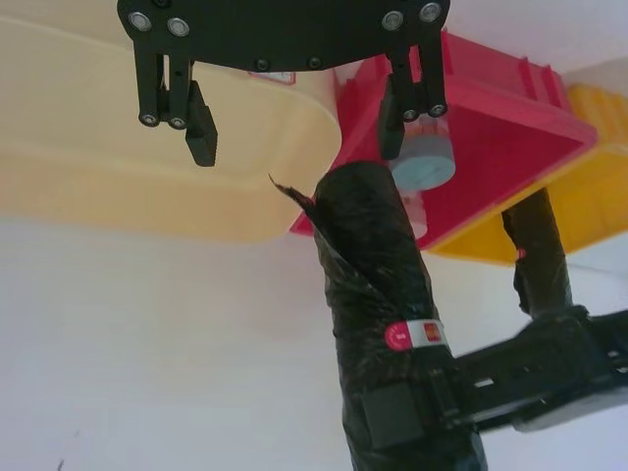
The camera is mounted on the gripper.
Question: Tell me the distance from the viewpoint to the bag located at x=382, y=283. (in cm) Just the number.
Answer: 16

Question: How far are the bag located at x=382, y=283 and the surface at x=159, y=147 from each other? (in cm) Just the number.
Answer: 33

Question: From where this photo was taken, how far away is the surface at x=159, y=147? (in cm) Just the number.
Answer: 41

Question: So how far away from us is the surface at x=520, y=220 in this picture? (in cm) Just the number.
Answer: 44

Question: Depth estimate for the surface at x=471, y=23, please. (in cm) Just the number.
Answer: 28

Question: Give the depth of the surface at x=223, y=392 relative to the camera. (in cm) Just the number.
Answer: 40

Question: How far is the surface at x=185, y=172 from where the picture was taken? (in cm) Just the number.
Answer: 44

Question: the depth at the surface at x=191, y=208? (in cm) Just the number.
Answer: 44

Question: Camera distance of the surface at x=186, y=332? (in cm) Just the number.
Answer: 41

